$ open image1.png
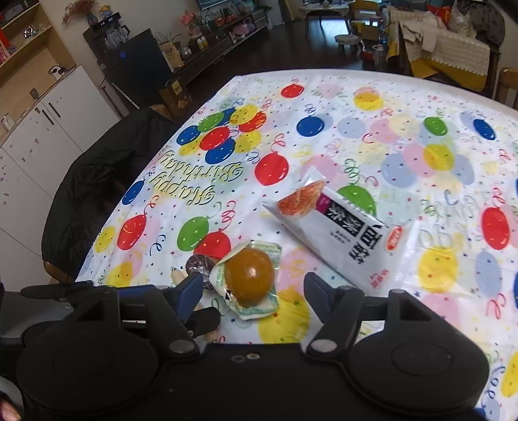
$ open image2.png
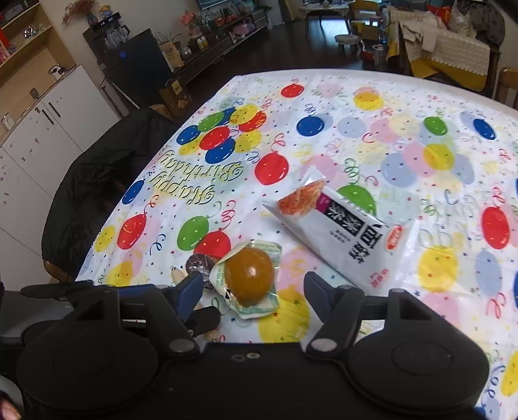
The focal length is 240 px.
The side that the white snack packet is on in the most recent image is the right.
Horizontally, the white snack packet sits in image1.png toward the right.
